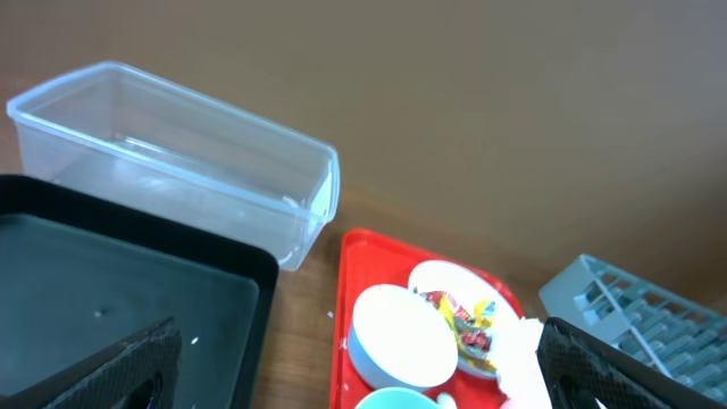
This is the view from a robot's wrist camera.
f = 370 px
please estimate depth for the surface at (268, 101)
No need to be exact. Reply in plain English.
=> The camera is 578 mm from the surface at (268, 101).
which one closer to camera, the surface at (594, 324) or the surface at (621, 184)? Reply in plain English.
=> the surface at (594, 324)
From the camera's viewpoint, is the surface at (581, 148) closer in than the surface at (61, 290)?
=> Nope
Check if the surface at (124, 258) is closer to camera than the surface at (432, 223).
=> Yep
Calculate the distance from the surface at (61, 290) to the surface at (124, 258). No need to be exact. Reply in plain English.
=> Around 57 mm, point to point.
